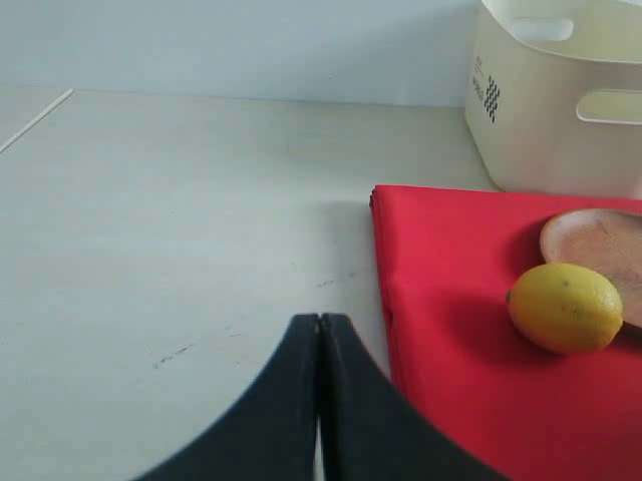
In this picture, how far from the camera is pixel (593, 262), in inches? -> approximately 15.2 in
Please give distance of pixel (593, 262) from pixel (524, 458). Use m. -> approximately 0.190 m
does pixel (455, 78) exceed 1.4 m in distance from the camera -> no
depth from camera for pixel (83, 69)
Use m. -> approximately 0.666 m
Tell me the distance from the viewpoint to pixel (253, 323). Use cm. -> approximately 35.3 cm
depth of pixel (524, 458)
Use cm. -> approximately 25.7 cm
